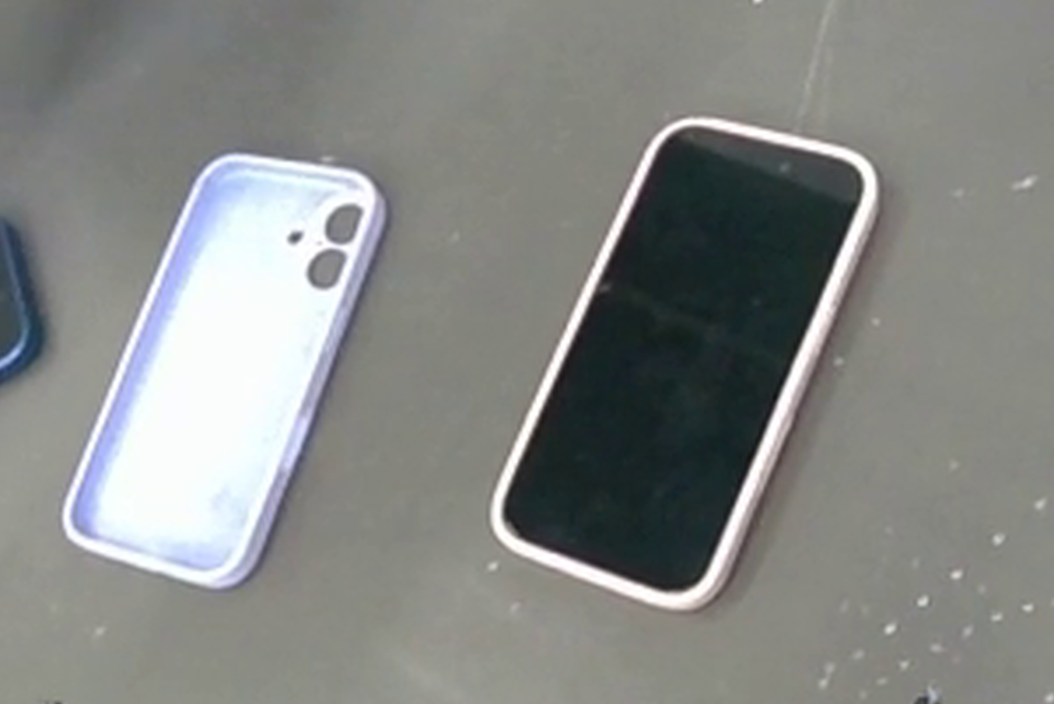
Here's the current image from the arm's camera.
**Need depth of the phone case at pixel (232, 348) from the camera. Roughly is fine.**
0.48 m or so.

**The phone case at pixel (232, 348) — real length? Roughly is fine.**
around 0.15 m

